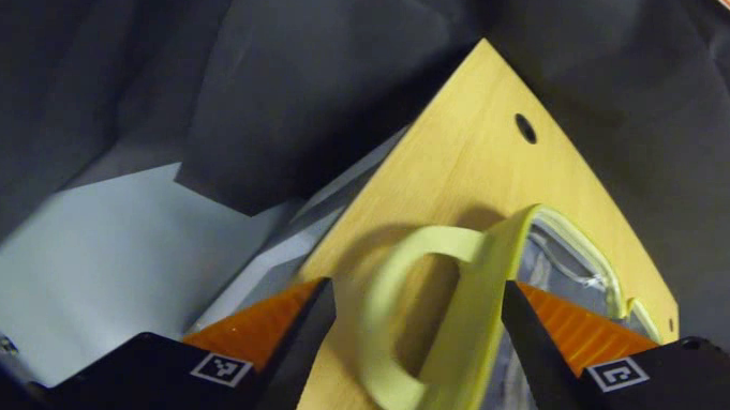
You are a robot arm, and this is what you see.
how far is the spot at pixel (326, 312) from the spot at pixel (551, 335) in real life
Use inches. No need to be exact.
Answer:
It's about 4 in.
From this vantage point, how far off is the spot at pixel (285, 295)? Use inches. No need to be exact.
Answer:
The camera is 5 in from the spot at pixel (285, 295).
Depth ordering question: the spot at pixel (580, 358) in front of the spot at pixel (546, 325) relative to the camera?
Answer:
Yes
